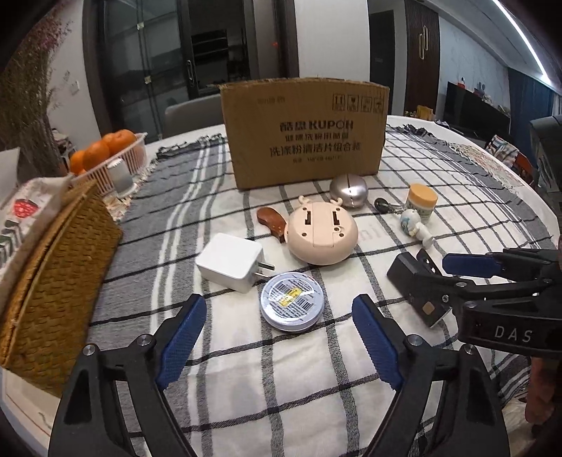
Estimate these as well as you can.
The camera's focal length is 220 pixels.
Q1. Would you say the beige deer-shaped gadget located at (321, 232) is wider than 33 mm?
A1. Yes.

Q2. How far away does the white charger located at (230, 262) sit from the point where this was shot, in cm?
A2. 18.3 cm.

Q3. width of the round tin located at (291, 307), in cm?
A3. 4.8 cm.

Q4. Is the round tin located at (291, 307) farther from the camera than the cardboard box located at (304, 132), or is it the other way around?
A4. The cardboard box.

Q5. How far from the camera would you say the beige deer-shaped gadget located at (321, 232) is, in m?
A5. 0.188 m.

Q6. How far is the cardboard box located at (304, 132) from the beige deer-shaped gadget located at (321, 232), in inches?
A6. 5.8 in.

